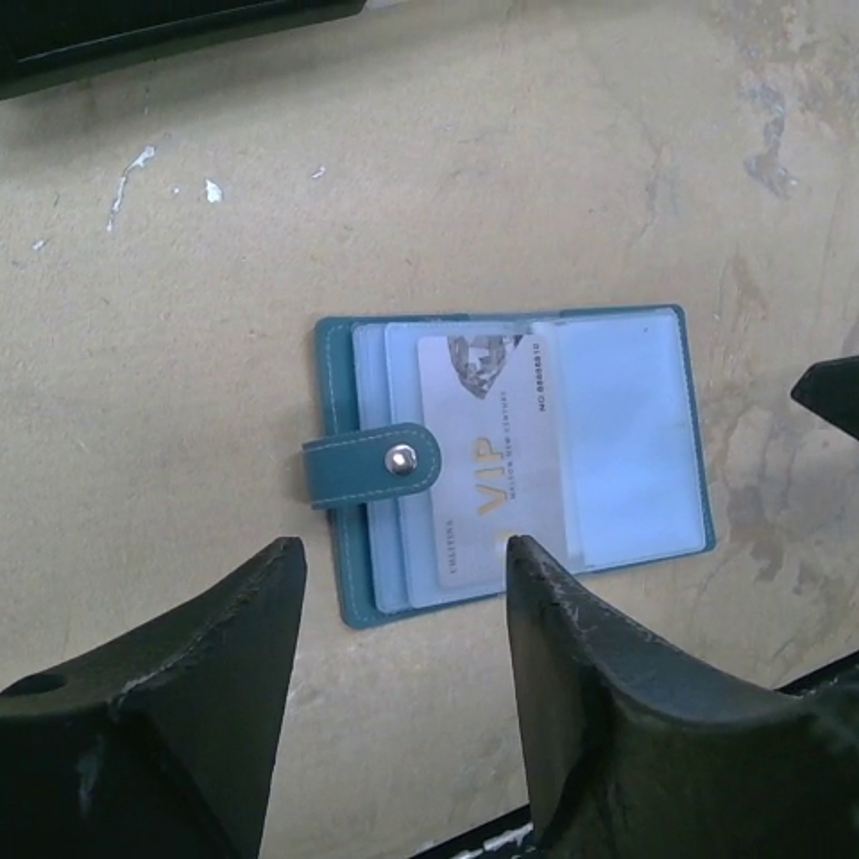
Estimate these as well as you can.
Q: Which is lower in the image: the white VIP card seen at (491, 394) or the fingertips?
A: the fingertips
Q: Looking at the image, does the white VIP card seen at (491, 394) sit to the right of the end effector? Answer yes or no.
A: yes
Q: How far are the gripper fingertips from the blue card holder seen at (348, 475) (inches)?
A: 2.6
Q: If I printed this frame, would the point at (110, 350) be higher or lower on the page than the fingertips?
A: higher
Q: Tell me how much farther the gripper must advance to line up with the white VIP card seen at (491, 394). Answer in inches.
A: 3.7
